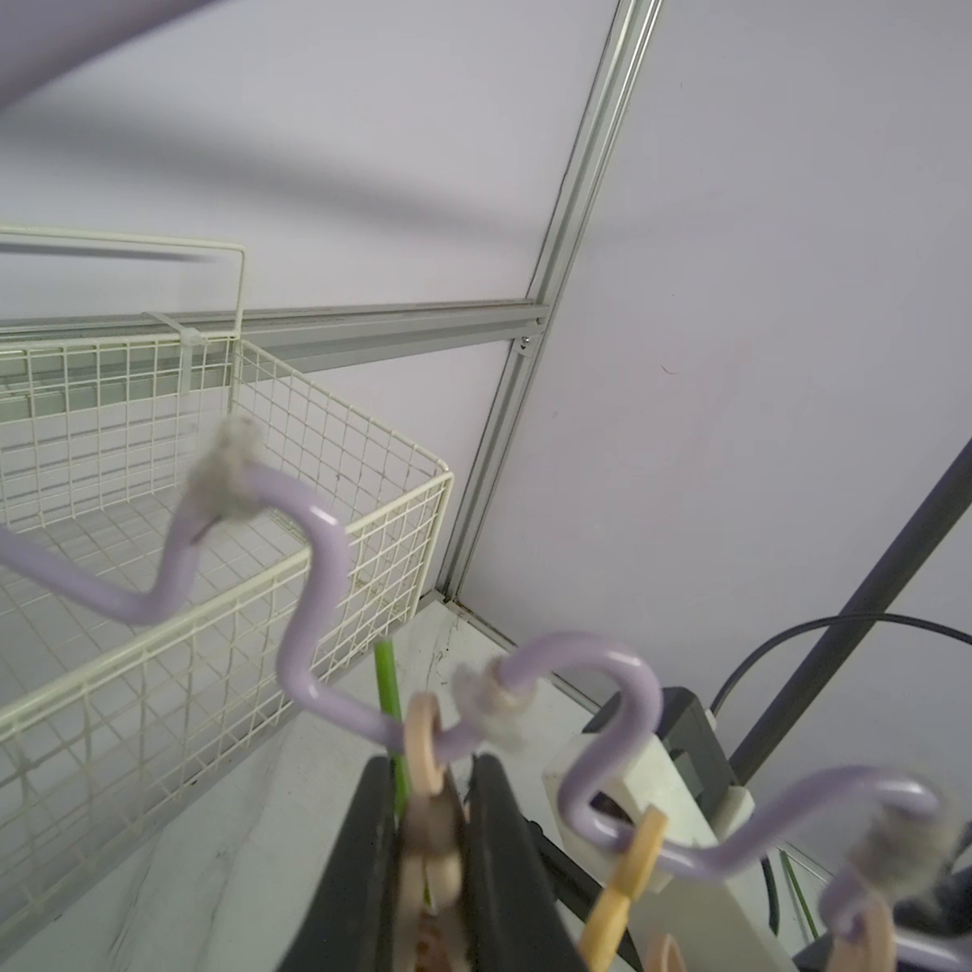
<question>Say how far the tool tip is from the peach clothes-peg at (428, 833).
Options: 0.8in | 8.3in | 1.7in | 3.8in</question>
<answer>0.8in</answer>
